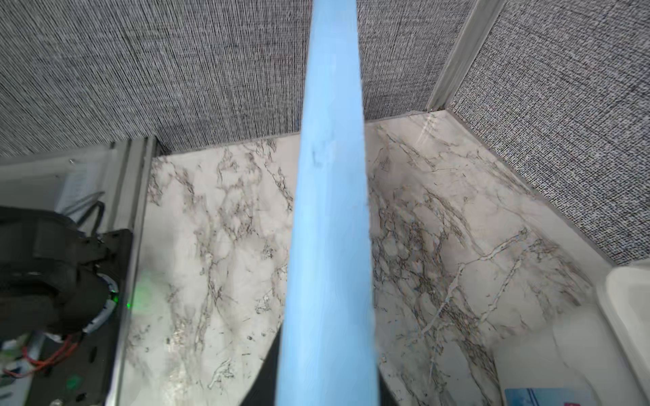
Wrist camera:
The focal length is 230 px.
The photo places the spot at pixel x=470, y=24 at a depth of fifty-two centimetres.
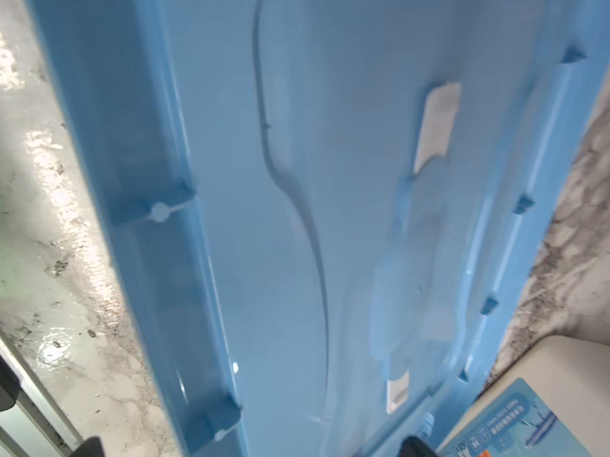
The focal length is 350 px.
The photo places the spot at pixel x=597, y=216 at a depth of thirty centimetres.
